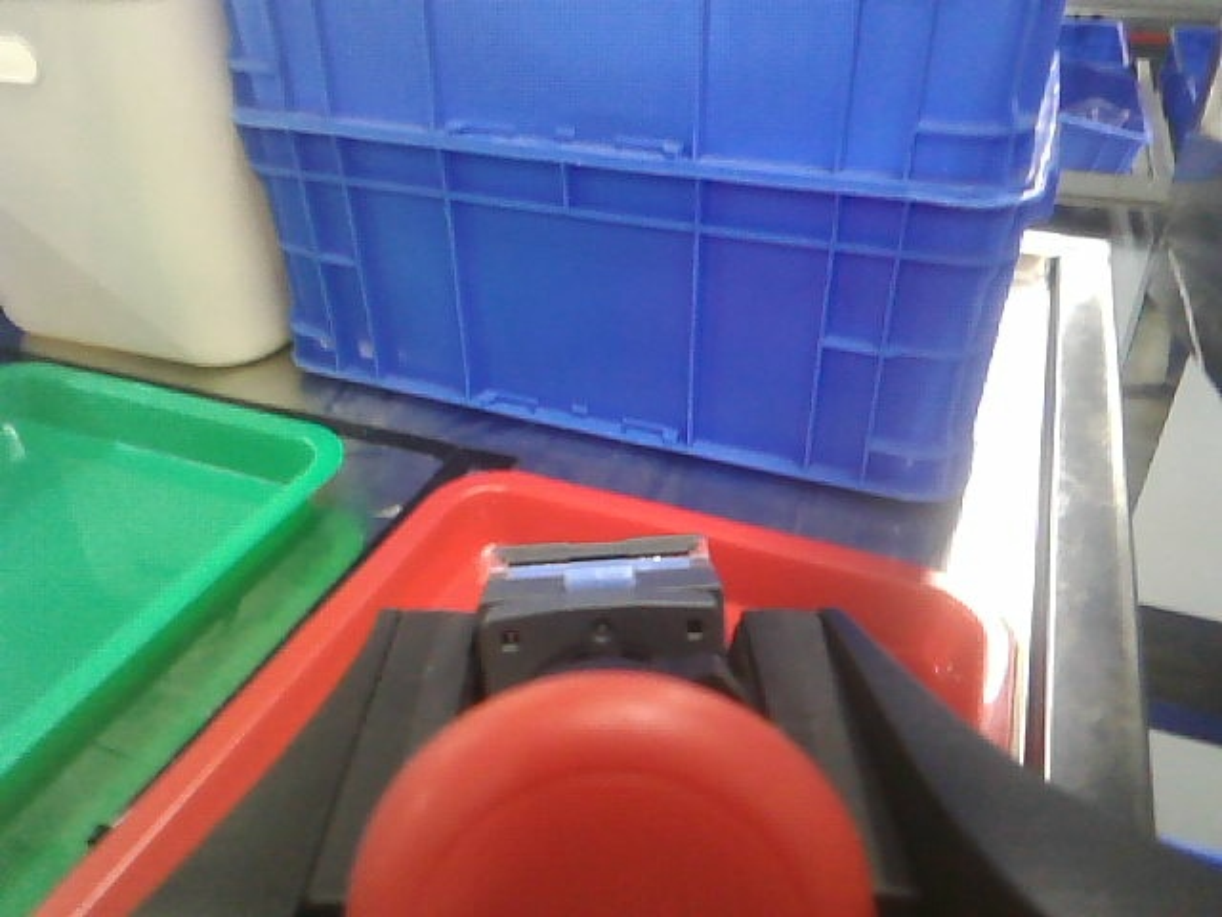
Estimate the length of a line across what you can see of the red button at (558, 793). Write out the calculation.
Real span ≈ 3.6 cm
Edge pixels: (386, 793), (835, 793)
Span in the image = 835 - 386 = 449 px
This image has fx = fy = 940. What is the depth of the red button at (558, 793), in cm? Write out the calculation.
Distance = focal length * real span / span in the image = 940 * 3.6 / 449 = 7.5 cm
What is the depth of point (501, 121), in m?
0.46
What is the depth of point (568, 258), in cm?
48.3
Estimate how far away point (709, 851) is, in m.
0.07
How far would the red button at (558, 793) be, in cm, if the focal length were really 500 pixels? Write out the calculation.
Distance = focal length * real span / span in the image = 500 * 3.6 / 449 = 4.0 cm
